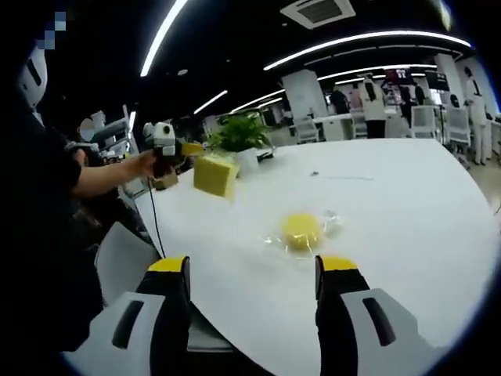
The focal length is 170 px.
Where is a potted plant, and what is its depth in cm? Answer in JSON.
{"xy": [239, 133], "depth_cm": 85.8}
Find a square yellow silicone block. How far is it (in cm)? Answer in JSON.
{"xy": [215, 175], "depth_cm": 32.7}
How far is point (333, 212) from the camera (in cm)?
37.2
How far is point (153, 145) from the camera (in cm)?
35.3
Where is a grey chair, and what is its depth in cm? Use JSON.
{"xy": [125, 259], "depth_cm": 30.7}
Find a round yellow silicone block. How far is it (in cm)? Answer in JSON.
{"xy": [302, 231], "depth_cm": 30.5}
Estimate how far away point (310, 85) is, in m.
4.606
